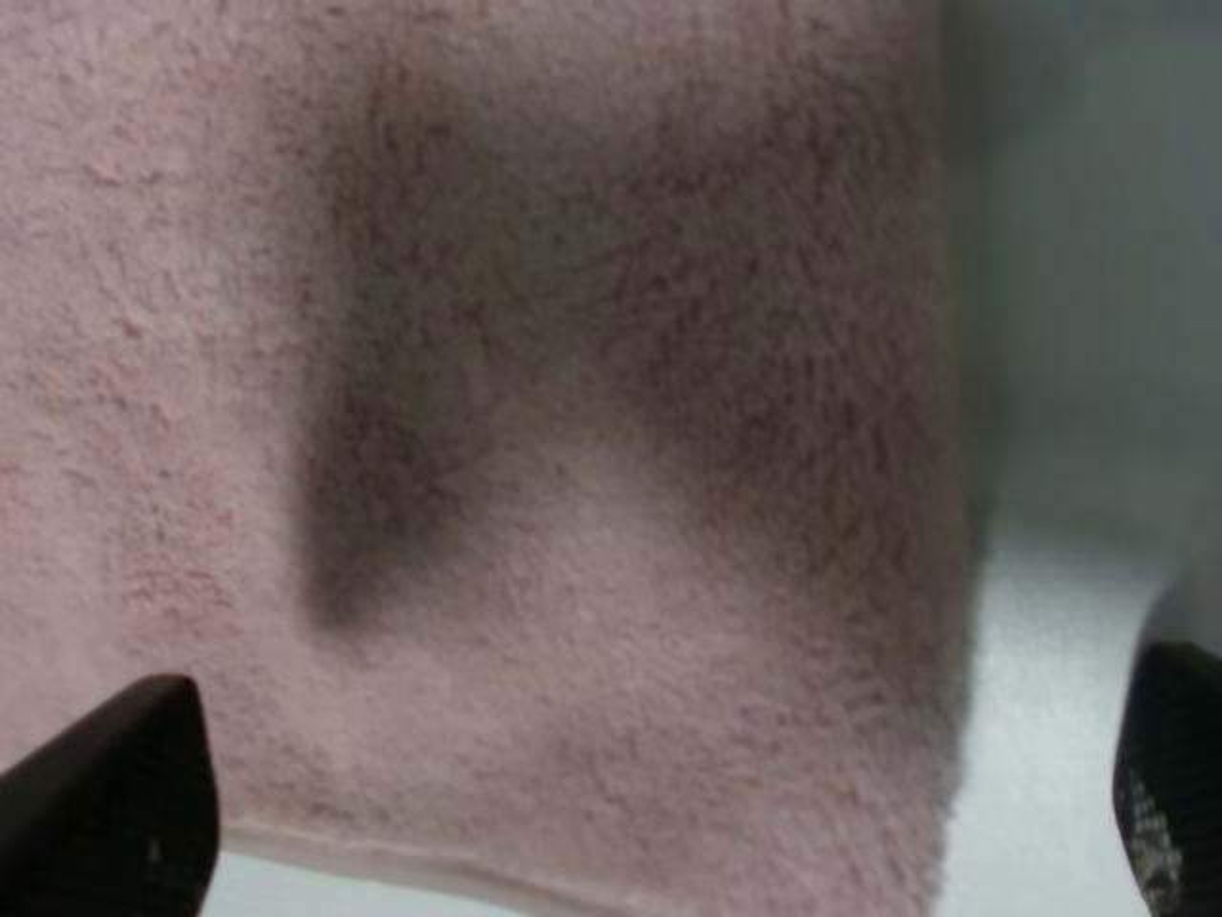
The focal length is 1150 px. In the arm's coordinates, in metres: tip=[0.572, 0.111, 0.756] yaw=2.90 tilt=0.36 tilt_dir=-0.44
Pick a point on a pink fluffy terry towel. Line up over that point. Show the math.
Pink fluffy terry towel: at (478, 358)
Where the gripper would land: (673, 713)
Error right in the picture ≈ -0.023 m
Error up in the picture ≈ 0.039 m
Picture right, in the arm's axes = (cos(yaw), sin(yaw)) = (cos(2.90), sin(2.90)) = (-0.971, 0.239)
Picture up, in the arm's axes = (-sin(yaw), cos(yaw)) = (-0.239, -0.971)
Move = error right * picture right + error up * picture up = -0.023 * (-0.971, 0.239) + 0.039 * (-0.239, -0.971) = (0.013, -0.043) m
Goal = tip + move = (0.572, 0.111) + (0.013, -0.043) = (0.585, 0.068) m
Length of the move = sqrt(0.013^2 + (-0.043)^2) = 0.045 m
Lined up before moving (within 0.02 m)? 0.045 >= 0.02, so no
